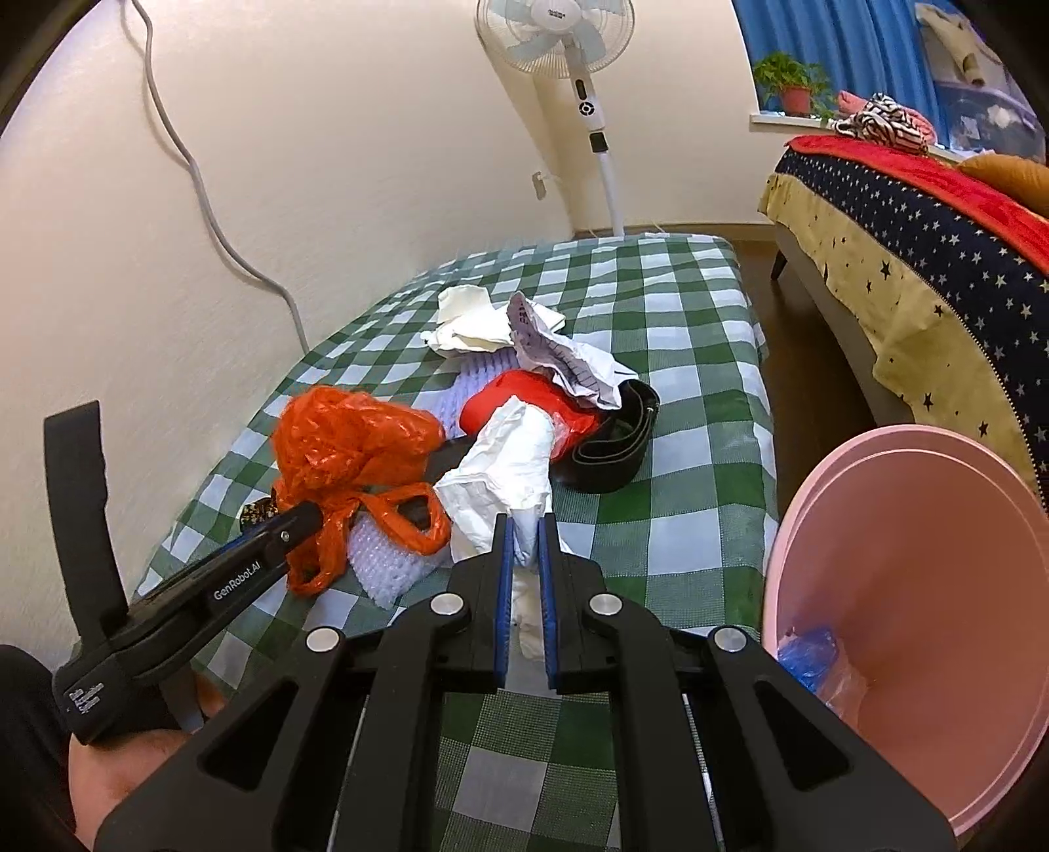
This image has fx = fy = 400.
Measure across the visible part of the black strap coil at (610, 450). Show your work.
Real span ≈ 6.9 cm
Edge pixels: (577, 492), (657, 395)
Span in the image = sqrt((657 - 577)^2 + (492 - 395)^2) = 126 px
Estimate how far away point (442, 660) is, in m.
0.067
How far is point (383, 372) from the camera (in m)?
0.373
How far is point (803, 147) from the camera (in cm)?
53.3
